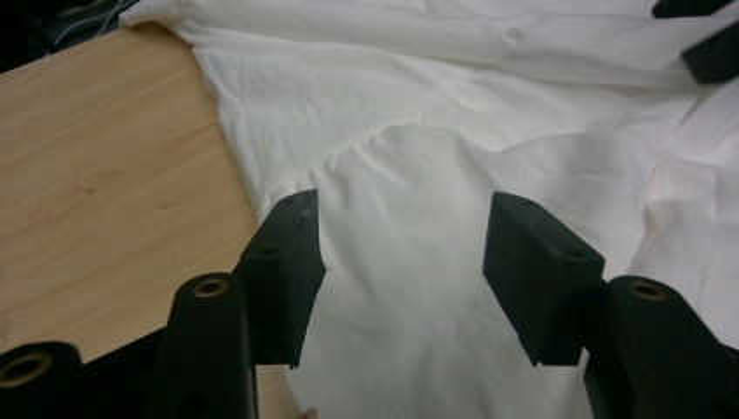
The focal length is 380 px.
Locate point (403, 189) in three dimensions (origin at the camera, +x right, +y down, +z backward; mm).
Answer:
(21, -12, -226)

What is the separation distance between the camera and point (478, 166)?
8.93 inches

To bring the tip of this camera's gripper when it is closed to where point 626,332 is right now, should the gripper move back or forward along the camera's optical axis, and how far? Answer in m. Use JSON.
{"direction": "back", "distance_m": 0.053}

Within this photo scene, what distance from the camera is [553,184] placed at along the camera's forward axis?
0.700 feet

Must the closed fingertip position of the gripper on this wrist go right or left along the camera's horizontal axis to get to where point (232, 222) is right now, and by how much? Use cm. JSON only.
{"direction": "left", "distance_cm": 9.1}

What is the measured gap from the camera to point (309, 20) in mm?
341

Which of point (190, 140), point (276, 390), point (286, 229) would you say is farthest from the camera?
point (190, 140)

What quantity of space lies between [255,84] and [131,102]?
10.2cm

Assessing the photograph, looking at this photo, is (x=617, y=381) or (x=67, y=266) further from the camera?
(x=67, y=266)

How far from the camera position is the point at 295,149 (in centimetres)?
25.2

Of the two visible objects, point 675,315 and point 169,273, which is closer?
point 675,315

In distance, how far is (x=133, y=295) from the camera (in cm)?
20.5

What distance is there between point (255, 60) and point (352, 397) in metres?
0.269

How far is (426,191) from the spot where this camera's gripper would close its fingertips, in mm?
115

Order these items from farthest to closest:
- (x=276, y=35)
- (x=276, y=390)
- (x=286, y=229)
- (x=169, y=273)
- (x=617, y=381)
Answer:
(x=276, y=35)
(x=169, y=273)
(x=276, y=390)
(x=286, y=229)
(x=617, y=381)

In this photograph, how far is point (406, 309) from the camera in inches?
7.26

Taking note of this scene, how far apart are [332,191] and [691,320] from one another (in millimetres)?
187

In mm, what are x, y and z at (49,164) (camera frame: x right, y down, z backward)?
(-229, -32, -270)

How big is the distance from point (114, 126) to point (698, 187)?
38.4 centimetres

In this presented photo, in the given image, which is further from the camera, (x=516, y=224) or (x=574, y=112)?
(x=574, y=112)

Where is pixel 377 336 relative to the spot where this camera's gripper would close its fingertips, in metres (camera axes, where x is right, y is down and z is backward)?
(-0.006, 0.054, -0.066)

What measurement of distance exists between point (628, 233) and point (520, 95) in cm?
11.4

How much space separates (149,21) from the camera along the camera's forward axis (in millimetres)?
372

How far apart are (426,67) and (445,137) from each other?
73 mm

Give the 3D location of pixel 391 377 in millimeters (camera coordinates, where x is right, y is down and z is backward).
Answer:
(11, 75, -168)

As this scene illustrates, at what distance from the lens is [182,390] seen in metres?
0.049

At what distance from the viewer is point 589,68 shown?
0.822 feet
